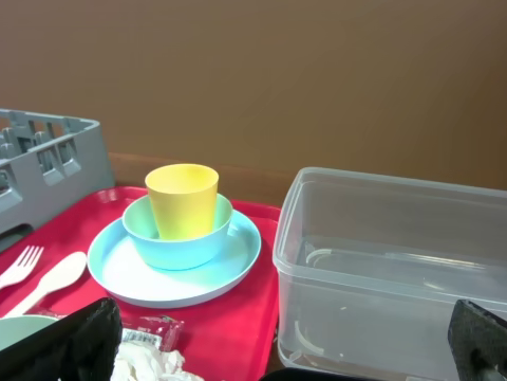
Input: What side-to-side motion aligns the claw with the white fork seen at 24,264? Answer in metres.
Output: 0.274 metres to the left.
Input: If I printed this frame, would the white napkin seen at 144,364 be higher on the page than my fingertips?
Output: No.
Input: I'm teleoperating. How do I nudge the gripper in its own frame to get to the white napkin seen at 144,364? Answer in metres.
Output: 0.096 metres to the left; 0.131 metres down; 0.088 metres forward.
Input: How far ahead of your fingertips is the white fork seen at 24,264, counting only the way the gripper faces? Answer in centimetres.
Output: 21.8 centimetres.
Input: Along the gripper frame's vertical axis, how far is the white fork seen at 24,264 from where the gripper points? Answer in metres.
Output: 0.147 metres down.
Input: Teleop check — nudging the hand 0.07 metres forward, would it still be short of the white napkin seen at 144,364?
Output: Yes.
